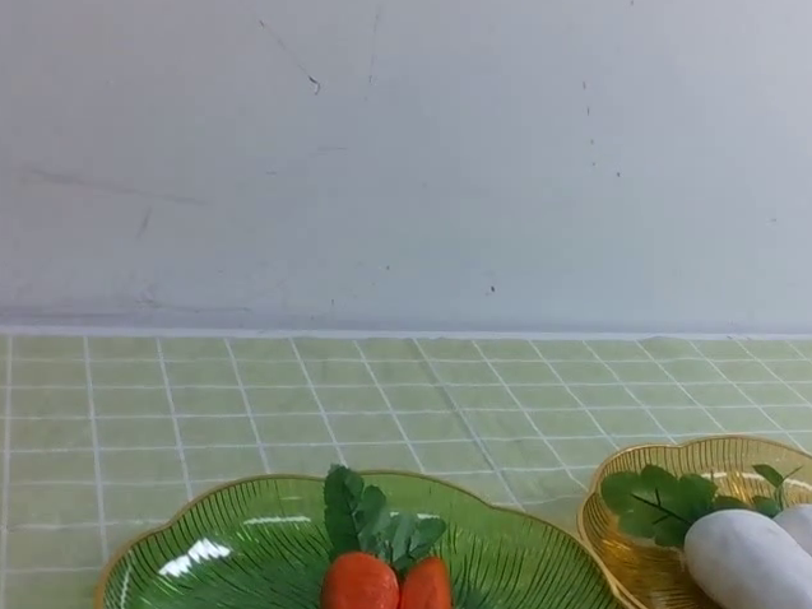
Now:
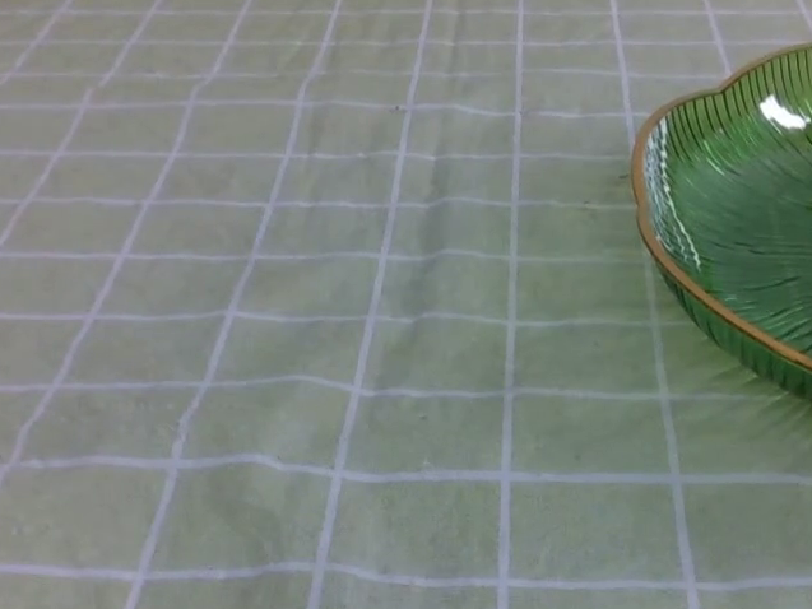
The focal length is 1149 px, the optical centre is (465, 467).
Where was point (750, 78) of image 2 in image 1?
[192, 513]
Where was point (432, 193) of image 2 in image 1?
out of view
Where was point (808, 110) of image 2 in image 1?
[237, 535]
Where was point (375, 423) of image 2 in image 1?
out of view
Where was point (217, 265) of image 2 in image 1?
out of view
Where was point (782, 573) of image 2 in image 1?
out of view
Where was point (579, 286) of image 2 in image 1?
out of view
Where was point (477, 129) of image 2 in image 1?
out of view
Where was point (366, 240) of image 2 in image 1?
out of view
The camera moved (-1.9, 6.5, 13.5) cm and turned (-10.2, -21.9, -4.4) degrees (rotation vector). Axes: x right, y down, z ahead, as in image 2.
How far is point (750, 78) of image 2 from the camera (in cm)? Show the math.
Same point in image 1: (192, 513)
Lens distortion: small
Without the rotation = (192, 513) rotated by (10.2, 21.9, 4.4) degrees = (643, 302)
Parallax in y = 302 − 78 = 224 px
Pixels from centre = 302 − 467 = -165 px
Depth = (focal length × move down − pixels from centre × move ahead) ÷ parallax = (1149 × 6.5 − (-165) × 13.5) ÷ 224 = (7468.5 − (-2227.5)) ÷ 224 = 9696 ÷ 224 = 43.3 cm
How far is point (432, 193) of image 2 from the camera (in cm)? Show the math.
Same point in image 1: out of view, so can't triangulate
Depth by eye ≈ 45.2 cm
